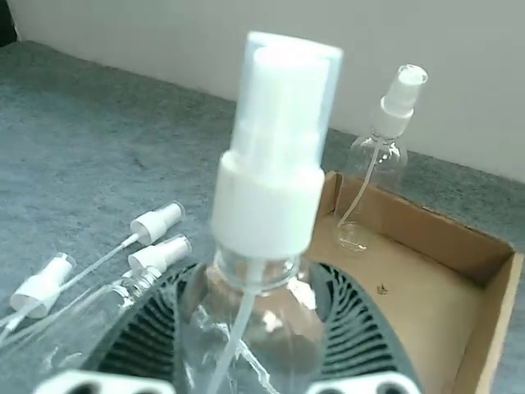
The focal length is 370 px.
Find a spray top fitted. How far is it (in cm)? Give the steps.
Pixel: (394, 114)
Endpoints: (386, 94), (413, 108)
Span in pixels = √((413 - 386)² + (108 - 94)²) = 30 px
Actual span ≈ 1.8 cm
Depth = focal length · actual span / span in pixels = 370 · 1.8 / 30 = 22.2 cm
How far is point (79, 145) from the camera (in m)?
0.393
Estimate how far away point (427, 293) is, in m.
0.274
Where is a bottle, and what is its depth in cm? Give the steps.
Pixel: (378, 156)
Endpoints: (350, 147), (405, 166)
Span in pixels = √((405 - 350)² + (166 - 147)²) = 58 px
Actual span ≈ 4.1 cm
Depth = focal length · actual span / span in pixels = 370 · 4.1 / 58 = 26.2 cm
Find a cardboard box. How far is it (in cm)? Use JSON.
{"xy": [441, 278], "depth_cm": 28.6}
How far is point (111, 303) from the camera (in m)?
0.244
